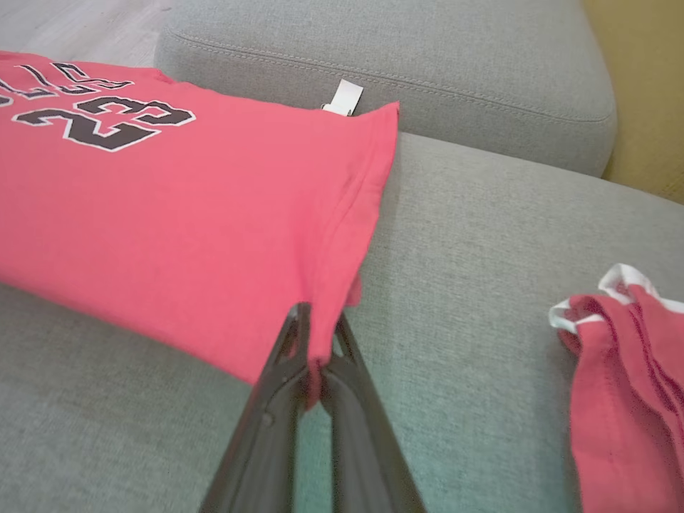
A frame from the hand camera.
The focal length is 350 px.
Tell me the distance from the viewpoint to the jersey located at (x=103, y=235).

approx. 14.9 cm

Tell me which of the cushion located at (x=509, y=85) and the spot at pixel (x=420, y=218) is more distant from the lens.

the cushion located at (x=509, y=85)

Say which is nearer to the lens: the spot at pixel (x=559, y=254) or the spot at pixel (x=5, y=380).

the spot at pixel (x=5, y=380)

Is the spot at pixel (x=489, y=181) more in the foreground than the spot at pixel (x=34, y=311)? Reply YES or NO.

NO

